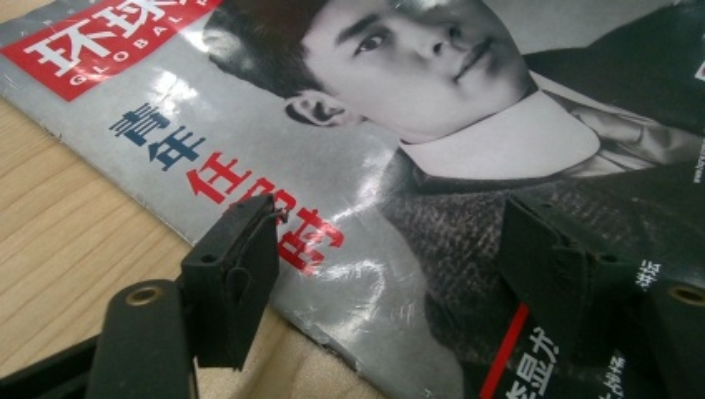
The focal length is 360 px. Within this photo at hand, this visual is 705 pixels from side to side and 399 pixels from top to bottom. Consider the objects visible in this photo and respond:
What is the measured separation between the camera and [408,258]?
0.350 ft

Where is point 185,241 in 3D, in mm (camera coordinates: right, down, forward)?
(-53, 13, 114)

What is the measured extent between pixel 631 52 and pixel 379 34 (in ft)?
0.338

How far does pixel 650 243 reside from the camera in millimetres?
94

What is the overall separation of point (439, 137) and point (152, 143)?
0.103 m

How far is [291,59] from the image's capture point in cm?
15.1

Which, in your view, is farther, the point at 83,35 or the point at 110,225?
the point at 83,35

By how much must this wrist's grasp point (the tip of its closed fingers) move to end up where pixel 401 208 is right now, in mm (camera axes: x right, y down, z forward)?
(6, -5, 2)

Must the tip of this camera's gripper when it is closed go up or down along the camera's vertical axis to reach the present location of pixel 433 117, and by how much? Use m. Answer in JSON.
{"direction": "up", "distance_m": 0.038}

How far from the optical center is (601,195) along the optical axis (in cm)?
10.4

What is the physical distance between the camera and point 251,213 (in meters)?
0.082

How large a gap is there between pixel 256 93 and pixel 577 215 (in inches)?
4.63

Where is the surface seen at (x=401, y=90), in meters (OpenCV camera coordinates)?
(0.019, -0.043, 0.142)

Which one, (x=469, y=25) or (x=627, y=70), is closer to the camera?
(x=627, y=70)

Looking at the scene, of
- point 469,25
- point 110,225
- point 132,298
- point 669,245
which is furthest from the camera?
point 469,25

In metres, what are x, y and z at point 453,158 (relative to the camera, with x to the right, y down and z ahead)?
(0.035, -0.014, 0.125)

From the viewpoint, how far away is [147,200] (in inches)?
4.70

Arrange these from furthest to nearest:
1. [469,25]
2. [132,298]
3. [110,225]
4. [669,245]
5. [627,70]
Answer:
[469,25]
[627,70]
[110,225]
[669,245]
[132,298]

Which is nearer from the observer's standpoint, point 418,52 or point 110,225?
point 110,225

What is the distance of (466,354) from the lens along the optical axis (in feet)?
0.306

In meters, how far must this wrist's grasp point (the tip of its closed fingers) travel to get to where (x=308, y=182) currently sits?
0.029

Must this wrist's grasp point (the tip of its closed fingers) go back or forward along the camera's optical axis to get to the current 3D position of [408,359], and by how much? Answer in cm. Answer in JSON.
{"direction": "back", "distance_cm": 2.0}

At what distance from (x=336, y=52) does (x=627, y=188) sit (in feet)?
0.391

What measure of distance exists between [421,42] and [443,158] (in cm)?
6.2

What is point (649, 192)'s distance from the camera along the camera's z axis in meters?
0.108

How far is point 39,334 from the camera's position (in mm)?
99
